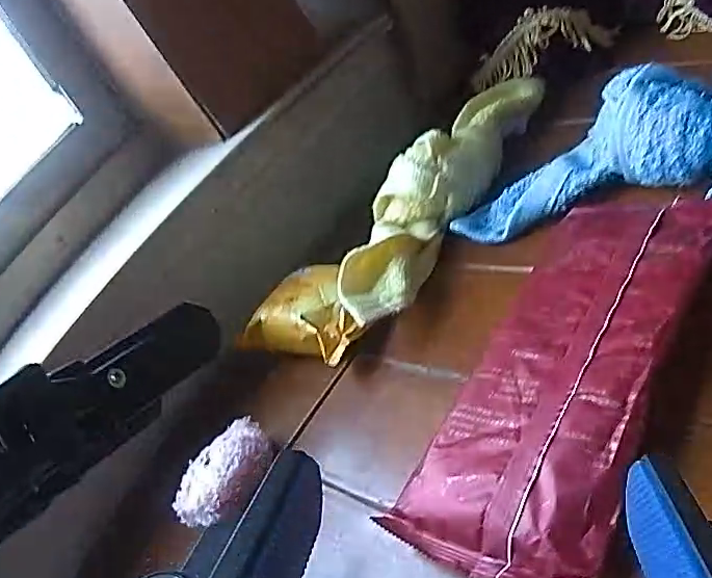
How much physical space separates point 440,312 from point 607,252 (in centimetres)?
9.0

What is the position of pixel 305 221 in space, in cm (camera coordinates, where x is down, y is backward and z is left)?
(-4.4, -42.5, 3.4)

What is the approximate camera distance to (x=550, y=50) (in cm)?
38.7

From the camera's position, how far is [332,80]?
0.402 meters

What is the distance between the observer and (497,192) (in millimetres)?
346

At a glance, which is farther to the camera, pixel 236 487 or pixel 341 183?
pixel 341 183

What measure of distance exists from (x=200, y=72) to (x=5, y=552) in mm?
297

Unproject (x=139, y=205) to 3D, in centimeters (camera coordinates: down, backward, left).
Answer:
(-5.3, -39.3, 14.0)

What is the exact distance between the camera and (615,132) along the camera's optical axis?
0.258 m

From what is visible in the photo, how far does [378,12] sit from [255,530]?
41.5 cm

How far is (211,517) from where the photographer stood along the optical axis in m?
0.249

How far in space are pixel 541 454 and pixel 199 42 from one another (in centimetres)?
30.9

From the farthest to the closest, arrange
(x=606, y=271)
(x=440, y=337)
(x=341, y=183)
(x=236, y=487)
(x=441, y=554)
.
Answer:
(x=341, y=183), (x=440, y=337), (x=236, y=487), (x=606, y=271), (x=441, y=554)

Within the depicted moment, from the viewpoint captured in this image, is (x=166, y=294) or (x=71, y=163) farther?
(x=71, y=163)

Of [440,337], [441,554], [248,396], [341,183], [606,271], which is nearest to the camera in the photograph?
[441,554]

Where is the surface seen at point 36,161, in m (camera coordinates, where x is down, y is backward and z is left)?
(-0.087, -0.402, 0.225)

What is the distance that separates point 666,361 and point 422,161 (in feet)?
0.554

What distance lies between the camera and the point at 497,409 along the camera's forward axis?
0.208 metres

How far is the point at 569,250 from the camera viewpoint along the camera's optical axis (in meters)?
0.249

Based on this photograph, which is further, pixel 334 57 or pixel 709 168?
pixel 334 57

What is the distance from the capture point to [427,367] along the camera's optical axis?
10.77 inches

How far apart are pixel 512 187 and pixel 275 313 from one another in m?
0.136

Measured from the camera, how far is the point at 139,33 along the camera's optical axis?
1.138ft
